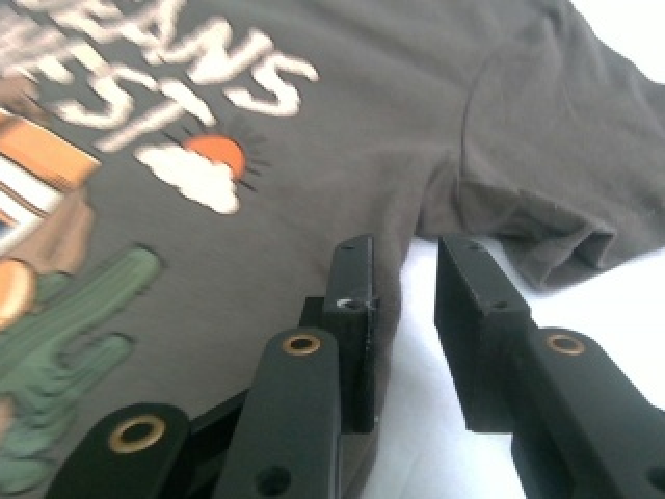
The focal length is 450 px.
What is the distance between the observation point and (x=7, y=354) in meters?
0.098

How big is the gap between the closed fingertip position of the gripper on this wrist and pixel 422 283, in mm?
8

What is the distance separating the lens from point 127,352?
100mm

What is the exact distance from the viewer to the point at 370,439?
0.105 meters

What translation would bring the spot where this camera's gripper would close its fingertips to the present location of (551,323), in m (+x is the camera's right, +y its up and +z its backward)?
(0.041, -0.013, -0.003)

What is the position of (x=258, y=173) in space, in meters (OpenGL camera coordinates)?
(-0.024, 0.025, -0.150)

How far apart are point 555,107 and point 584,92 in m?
0.019

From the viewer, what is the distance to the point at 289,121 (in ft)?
0.555

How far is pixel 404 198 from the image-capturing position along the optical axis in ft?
0.449

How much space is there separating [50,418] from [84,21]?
0.193 meters

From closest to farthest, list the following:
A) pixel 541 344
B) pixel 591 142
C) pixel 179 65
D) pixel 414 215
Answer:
pixel 541 344 < pixel 414 215 < pixel 591 142 < pixel 179 65

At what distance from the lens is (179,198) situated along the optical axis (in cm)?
14.8

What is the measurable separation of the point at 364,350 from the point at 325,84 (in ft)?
0.433

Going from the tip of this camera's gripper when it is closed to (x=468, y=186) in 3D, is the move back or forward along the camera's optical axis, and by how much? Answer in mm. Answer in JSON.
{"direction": "forward", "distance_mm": 28}

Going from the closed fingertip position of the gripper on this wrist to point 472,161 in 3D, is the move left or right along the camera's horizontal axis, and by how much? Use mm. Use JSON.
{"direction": "right", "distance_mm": 30}

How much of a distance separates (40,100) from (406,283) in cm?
15.7

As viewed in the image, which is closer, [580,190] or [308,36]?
[580,190]

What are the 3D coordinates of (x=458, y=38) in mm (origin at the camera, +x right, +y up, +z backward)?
(56, 94, -197)

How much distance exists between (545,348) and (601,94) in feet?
0.520

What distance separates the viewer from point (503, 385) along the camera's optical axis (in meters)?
0.073

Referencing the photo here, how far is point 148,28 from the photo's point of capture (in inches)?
8.07

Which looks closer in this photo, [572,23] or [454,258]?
[454,258]

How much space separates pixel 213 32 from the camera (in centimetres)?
20.2

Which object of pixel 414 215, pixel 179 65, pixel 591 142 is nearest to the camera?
pixel 414 215

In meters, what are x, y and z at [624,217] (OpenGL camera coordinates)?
(0.091, 0.010, -0.133)

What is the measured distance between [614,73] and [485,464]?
0.174 meters

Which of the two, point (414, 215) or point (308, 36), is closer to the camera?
point (414, 215)
